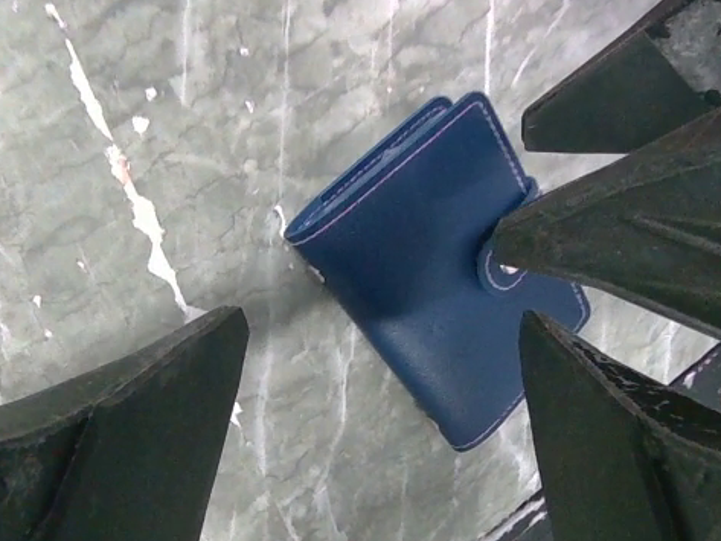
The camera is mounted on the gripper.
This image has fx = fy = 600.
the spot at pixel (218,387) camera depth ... 14.0 cm
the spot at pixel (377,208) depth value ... 18.1 cm
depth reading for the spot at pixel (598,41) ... 23.5 cm
